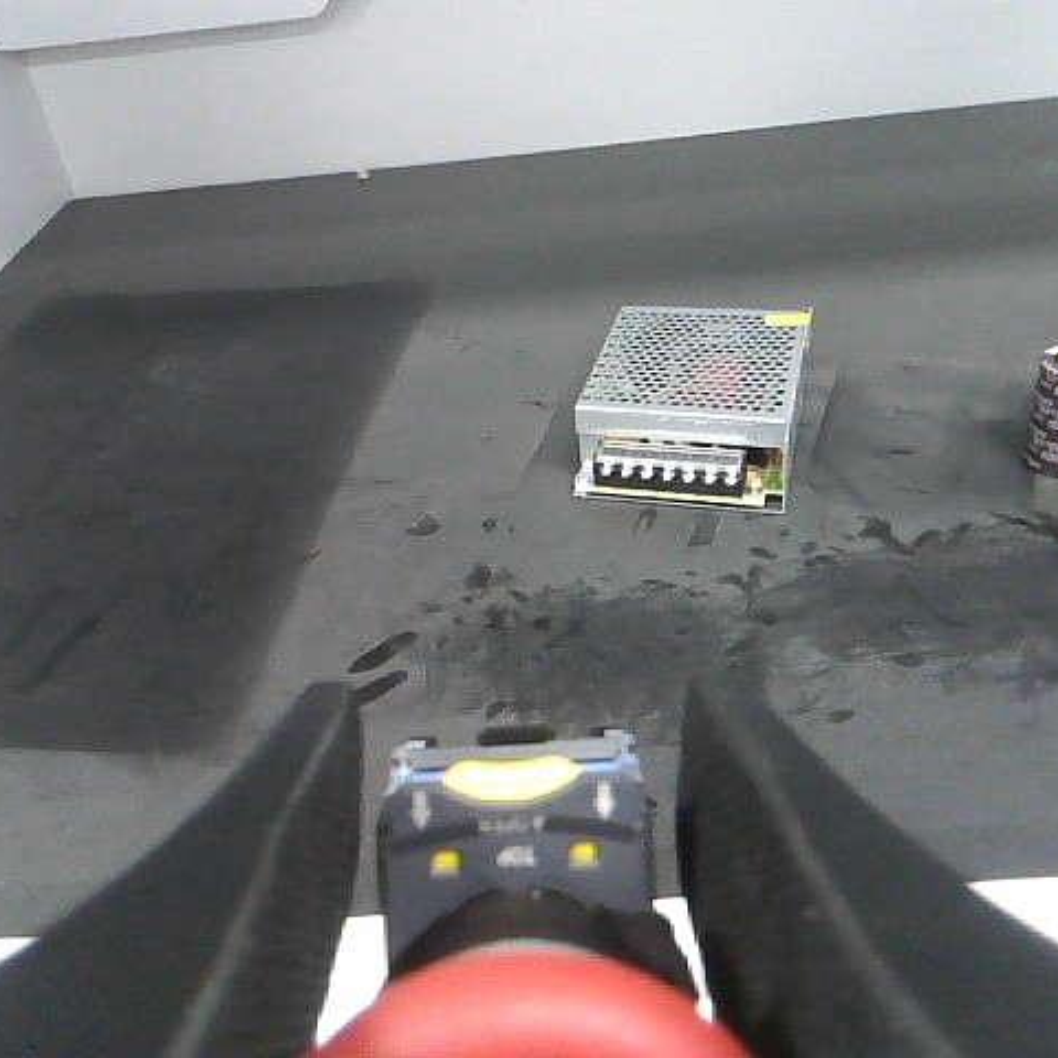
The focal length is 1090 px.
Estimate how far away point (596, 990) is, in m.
0.080
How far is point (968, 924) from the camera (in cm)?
7.4
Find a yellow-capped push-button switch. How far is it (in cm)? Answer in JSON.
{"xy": [534, 776], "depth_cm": 10.7}
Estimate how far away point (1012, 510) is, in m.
0.473
